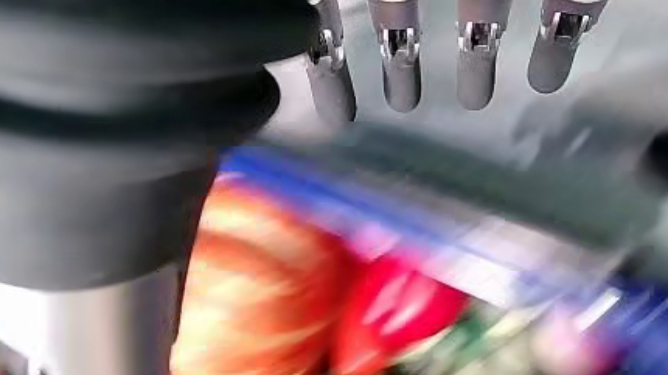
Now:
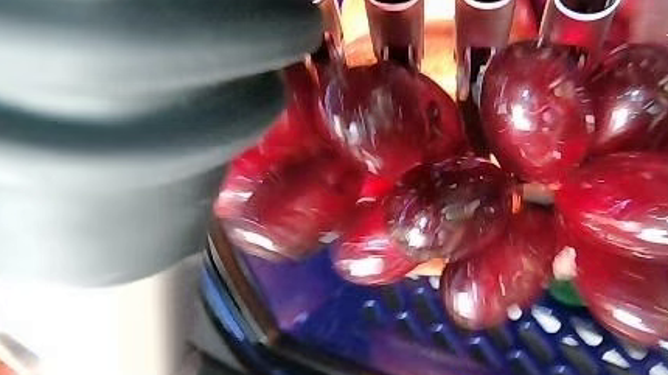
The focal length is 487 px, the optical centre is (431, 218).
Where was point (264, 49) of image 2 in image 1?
on the gripper
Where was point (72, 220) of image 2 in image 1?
on the gripper
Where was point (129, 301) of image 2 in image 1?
on the gripper
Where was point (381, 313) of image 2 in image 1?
out of view
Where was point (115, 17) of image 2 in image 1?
on the gripper
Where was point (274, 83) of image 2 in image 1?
on the gripper
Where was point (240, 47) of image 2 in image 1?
on the gripper
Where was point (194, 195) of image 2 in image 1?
on the gripper
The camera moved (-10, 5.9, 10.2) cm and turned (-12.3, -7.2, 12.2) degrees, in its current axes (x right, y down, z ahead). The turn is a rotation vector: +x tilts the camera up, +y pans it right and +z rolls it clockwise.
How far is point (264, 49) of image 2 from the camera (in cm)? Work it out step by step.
Same point in image 1: it moves with the camera, so can't triangulate
Depth by eye ≈ 5.4 cm
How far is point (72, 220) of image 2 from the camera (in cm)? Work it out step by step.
Same point in image 1: it moves with the camera, so can't triangulate
Depth by eye ≈ 6.0 cm
